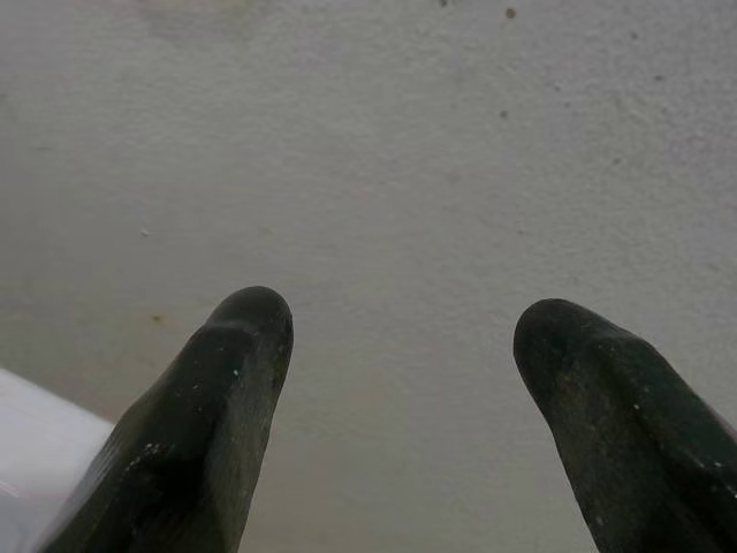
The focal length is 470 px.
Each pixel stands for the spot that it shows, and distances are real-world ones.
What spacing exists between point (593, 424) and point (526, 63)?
0.15 m

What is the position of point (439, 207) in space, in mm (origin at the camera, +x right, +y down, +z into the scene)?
(31, -31, 219)

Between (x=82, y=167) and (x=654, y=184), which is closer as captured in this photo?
(x=654, y=184)

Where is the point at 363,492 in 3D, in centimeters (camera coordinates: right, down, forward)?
(-0.6, 15.0, 32.5)

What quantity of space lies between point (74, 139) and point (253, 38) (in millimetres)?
145

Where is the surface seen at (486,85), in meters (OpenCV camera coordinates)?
(0.046, -0.077, 0.189)

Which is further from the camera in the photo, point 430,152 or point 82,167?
point 82,167

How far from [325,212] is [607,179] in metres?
0.13

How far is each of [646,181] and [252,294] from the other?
0.538 ft

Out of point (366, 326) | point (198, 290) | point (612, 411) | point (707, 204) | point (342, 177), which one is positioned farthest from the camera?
point (198, 290)

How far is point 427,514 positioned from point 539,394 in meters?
0.25

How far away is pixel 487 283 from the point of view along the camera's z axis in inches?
8.91

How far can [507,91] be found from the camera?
187 millimetres

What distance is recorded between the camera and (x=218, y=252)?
0.919 feet

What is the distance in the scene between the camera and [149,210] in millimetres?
285

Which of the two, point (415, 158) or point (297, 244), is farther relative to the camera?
point (297, 244)

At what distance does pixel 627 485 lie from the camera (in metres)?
0.07

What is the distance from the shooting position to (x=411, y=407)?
27.7cm

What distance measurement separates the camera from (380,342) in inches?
10.44

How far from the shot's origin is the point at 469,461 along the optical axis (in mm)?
278

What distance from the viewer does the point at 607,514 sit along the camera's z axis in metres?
0.07

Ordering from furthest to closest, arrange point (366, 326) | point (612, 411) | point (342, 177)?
point (366, 326) > point (342, 177) > point (612, 411)

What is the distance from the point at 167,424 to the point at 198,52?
218 mm
